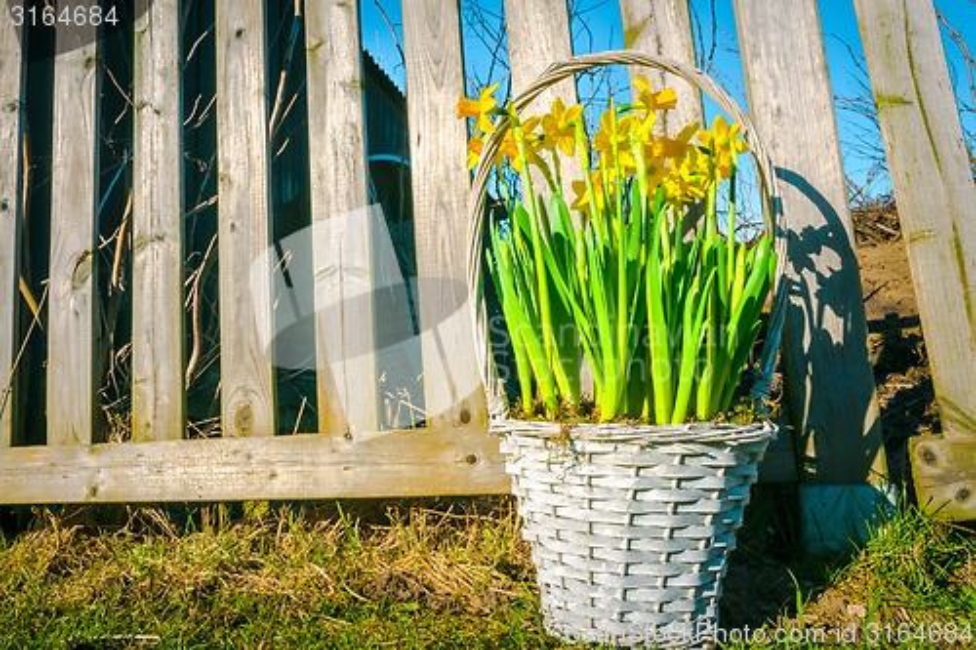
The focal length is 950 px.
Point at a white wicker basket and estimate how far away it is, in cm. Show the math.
Pixel: (631, 524)
Edge pixels: (524, 528), (740, 518)
Apparent size = √((740 - 524)² + (528 - 518)²) = 216 px
True size ≈ 17.0 cm
Distance = focal length × true size / apparent size = 950 × 17.0 / 216 = 74.8 cm
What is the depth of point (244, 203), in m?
1.05
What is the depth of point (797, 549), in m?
0.93
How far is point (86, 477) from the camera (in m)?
1.06
